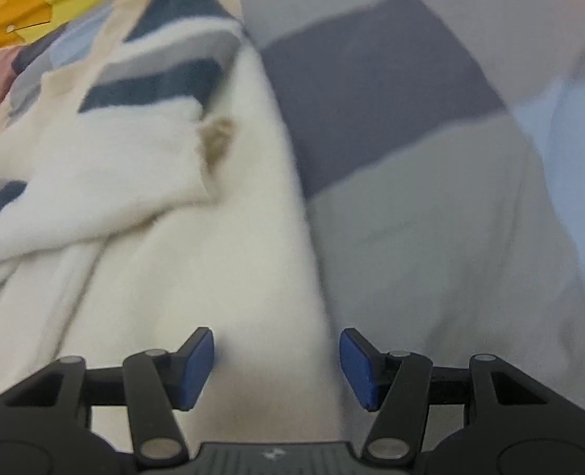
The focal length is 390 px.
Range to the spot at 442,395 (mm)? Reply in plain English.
It's about 87 mm away.
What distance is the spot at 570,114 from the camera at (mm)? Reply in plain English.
The spot at 570,114 sits about 175 mm away.
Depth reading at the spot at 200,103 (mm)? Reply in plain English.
Its depth is about 290 mm.
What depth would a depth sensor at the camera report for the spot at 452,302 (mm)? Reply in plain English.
Approximately 165 mm.
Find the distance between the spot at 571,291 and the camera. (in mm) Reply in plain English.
136 mm or so.
